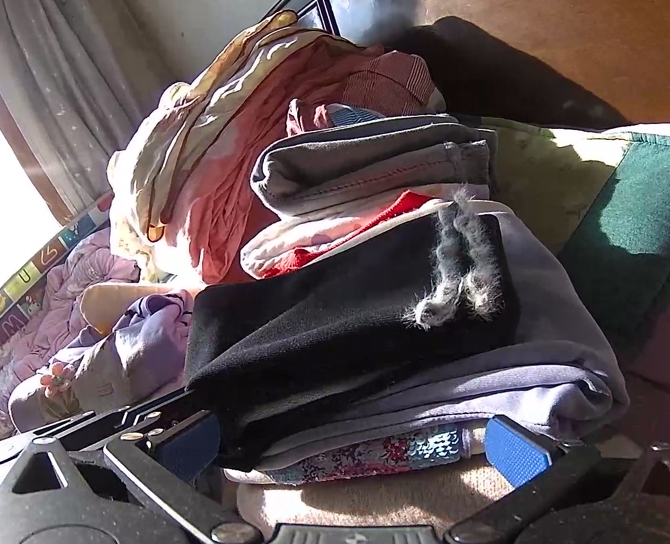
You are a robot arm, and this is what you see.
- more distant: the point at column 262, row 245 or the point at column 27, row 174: The point at column 27, row 174.
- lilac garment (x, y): column 538, row 366
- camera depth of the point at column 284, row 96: 59.2 cm.
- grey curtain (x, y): column 57, row 92
